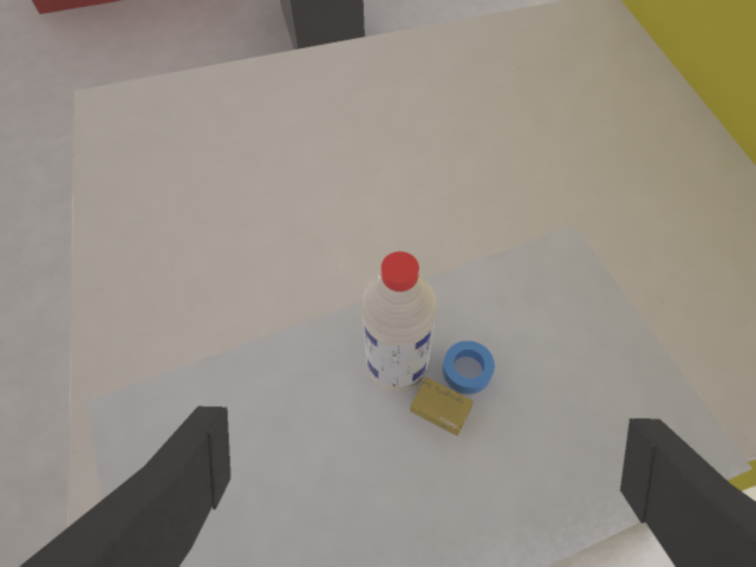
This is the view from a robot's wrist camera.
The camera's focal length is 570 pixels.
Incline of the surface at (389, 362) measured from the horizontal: 90°
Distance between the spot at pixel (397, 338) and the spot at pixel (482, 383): 5.5 inches
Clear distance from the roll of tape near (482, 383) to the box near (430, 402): 0.3 inches
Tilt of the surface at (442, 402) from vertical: 90°
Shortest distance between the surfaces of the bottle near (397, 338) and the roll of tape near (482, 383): 0.6 inches
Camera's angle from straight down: 31°
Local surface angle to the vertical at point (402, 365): 0°
